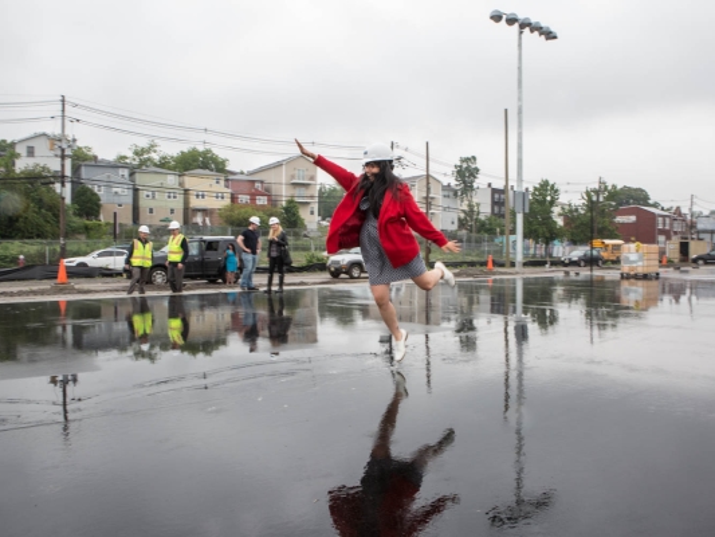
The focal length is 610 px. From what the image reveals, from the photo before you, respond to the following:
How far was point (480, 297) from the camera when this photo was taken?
45.5ft

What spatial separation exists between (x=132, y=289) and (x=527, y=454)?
38.5 feet

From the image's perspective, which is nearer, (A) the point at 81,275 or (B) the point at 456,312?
(B) the point at 456,312

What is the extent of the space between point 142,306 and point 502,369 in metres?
7.56

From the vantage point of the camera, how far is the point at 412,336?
25.7 ft

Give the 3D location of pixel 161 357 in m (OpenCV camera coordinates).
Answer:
(-2.04, 0.93, 6.31)

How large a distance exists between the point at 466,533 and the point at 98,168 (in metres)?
78.1

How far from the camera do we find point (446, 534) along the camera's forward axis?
263 centimetres

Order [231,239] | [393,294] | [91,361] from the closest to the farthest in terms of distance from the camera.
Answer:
[91,361] → [393,294] → [231,239]

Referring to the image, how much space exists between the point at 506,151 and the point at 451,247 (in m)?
32.9

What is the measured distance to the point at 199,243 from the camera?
21553mm

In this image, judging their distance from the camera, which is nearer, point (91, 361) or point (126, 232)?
point (91, 361)

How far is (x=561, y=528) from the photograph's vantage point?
2.68 metres

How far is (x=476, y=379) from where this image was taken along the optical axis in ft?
17.8

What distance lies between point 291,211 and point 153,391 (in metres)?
68.9

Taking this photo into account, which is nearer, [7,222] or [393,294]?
[393,294]

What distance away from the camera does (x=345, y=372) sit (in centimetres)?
567

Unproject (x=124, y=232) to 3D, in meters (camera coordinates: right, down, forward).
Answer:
(-18.91, -2.88, 49.13)

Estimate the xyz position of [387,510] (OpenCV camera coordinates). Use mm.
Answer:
(137, 1129, 2858)

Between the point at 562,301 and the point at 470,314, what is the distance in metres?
3.44

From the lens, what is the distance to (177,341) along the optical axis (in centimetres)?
731

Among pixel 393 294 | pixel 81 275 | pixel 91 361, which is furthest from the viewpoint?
pixel 81 275

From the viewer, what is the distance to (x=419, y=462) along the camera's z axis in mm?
3430
